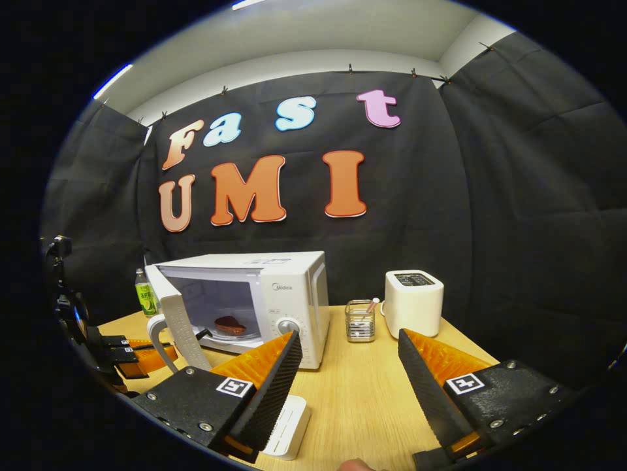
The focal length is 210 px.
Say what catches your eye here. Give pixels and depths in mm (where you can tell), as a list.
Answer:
- tray (285, 429)
- toaster (413, 302): 384 mm
- bottle (145, 294)
- small cup (360, 320): 466 mm
- table (357, 385): 278 mm
- microwave (283, 300): 324 mm

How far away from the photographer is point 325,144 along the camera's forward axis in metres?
0.771

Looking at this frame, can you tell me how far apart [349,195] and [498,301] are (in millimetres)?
741

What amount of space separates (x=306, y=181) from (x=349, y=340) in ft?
2.087

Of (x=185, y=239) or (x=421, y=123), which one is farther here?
(x=185, y=239)

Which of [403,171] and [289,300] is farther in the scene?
[403,171]

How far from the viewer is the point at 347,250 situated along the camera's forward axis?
76.4 cm

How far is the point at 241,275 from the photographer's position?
1.191ft

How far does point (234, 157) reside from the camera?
0.828 m

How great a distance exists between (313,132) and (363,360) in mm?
902

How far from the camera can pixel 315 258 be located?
1.467 ft

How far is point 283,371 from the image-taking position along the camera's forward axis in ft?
0.320

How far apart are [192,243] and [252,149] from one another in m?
0.547

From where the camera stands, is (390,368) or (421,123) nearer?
(390,368)

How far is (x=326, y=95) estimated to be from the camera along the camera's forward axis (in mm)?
773

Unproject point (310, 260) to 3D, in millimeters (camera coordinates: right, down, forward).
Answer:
(-7, 59, 429)

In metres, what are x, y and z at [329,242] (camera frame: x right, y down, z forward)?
(0.059, 0.029, 0.773)

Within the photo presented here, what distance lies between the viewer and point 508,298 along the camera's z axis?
0.448 meters
